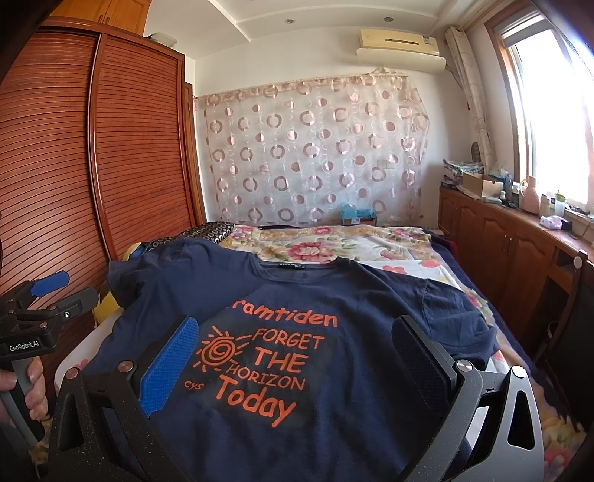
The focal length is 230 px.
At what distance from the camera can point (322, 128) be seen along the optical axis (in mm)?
1843

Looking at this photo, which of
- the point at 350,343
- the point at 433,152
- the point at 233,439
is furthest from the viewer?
the point at 433,152

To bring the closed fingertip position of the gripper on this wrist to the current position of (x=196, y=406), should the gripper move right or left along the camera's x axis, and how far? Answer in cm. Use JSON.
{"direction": "left", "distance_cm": 10.7}

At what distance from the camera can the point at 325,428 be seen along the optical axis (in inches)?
6.57

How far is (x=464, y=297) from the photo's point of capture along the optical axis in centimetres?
30.5

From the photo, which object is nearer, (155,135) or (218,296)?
(218,296)

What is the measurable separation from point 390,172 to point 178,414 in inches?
84.88

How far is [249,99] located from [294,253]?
1.663 m

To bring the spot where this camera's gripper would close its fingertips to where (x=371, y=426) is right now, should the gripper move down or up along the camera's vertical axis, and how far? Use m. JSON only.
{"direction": "down", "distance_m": 0.128}

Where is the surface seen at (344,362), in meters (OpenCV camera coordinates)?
(0.057, 0.131, 0.245)

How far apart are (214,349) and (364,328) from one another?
20.6 centimetres

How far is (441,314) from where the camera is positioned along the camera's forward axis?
0.286m

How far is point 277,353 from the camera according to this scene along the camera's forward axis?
0.267 m

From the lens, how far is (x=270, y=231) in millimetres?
1548

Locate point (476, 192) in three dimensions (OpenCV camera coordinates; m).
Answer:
(1.317, -0.433, 1.248)

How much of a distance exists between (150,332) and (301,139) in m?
2.009

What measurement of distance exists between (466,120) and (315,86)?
5.047ft

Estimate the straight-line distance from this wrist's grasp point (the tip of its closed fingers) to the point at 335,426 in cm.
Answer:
13.9

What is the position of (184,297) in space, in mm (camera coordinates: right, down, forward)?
(-196, 81, 364)

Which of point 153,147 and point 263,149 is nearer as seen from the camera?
point 153,147

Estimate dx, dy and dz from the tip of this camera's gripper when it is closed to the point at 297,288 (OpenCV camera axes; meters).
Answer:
(0.001, 0.028, 0.274)

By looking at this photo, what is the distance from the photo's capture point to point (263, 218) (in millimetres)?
2272

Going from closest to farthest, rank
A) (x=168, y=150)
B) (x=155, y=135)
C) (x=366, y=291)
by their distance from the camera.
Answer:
1. (x=366, y=291)
2. (x=155, y=135)
3. (x=168, y=150)

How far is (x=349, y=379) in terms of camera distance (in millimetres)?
220

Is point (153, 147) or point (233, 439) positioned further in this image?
point (153, 147)

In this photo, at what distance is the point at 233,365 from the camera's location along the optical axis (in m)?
0.249

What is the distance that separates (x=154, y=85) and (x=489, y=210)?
2.163 meters
